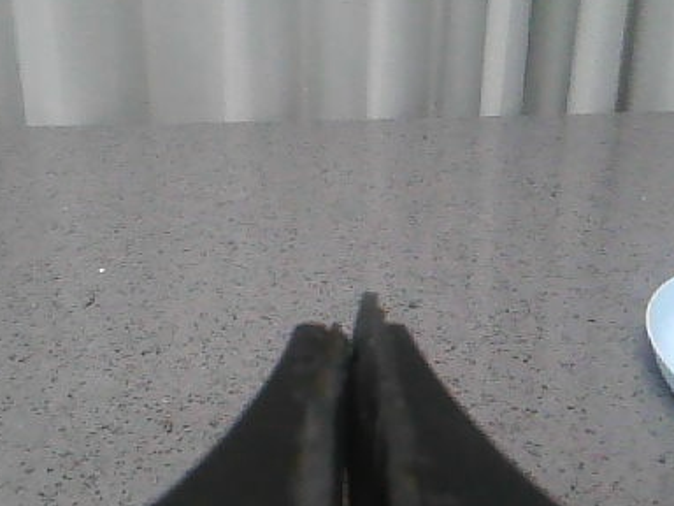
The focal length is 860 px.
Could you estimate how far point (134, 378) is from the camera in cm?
42.8

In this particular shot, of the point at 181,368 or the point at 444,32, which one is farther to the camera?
the point at 444,32

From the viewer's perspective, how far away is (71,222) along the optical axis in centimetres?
58.8

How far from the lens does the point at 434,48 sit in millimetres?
786

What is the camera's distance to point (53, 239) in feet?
1.849

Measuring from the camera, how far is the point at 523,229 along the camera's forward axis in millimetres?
579

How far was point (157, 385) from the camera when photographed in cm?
42.2

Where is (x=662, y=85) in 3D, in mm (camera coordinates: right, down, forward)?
(315, -162, 821)

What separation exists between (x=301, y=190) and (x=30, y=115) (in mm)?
291

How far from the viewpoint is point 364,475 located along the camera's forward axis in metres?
0.103

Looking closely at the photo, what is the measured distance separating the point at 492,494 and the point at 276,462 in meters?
0.020

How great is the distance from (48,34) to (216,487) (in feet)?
2.365

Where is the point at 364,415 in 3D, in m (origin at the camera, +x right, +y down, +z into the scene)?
(0.003, 0.020, 0.106)

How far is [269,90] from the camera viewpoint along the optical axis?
0.783 meters

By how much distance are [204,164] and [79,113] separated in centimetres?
15.9

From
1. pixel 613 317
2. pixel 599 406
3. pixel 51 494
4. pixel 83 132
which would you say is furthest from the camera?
pixel 83 132

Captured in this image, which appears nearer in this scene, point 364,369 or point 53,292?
point 364,369

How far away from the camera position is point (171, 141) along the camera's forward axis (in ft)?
2.414

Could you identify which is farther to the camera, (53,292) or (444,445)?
(53,292)

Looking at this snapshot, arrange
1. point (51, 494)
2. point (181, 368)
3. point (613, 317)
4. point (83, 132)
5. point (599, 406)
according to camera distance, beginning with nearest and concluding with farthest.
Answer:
point (51, 494)
point (599, 406)
point (181, 368)
point (613, 317)
point (83, 132)

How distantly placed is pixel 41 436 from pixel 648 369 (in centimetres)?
28.8

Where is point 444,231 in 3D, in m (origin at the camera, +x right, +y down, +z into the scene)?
(0.072, -0.015, 0.576)

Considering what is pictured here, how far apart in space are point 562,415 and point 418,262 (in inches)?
6.32
